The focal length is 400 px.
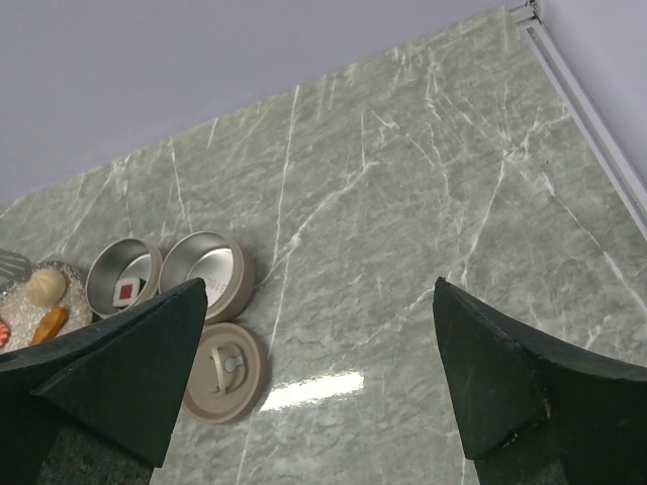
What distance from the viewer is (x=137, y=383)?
0.10 m

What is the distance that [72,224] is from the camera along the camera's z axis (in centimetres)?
68.0

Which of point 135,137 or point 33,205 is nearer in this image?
point 135,137

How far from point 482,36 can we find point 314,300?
1.438 feet

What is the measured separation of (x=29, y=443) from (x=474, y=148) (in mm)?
509

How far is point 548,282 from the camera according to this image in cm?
40.8

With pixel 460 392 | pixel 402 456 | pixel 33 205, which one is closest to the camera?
pixel 460 392

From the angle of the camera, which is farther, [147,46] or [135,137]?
[135,137]

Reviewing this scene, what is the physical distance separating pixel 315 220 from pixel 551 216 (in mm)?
278

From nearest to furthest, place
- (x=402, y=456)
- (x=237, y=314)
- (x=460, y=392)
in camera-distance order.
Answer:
1. (x=460, y=392)
2. (x=402, y=456)
3. (x=237, y=314)

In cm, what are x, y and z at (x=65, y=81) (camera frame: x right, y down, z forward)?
(-39.2, -23.4, 57.8)

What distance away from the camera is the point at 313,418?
429 millimetres

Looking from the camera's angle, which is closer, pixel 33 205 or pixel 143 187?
pixel 143 187

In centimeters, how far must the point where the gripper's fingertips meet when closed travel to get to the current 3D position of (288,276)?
36.2

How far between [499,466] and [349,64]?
0.62 meters

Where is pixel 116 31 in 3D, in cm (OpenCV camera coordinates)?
(-28.8, -28.0, 52.6)

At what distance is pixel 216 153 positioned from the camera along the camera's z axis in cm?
63.5

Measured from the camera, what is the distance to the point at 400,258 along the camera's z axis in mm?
469

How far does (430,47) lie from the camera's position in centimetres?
58.1

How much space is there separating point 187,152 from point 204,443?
442 millimetres

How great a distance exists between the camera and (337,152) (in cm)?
56.0

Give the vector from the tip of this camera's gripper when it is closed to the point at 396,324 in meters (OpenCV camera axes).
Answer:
(0.078, 0.075, 0.291)

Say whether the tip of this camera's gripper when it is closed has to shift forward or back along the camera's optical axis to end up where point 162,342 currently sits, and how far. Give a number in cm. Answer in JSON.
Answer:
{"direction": "back", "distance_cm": 3.7}

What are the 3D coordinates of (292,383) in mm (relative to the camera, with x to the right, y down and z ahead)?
(-44, 163, 451)

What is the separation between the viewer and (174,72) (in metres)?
0.59

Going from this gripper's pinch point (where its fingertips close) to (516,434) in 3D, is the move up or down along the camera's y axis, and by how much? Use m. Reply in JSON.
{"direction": "down", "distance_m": 0.022}

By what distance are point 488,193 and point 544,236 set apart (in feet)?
0.26
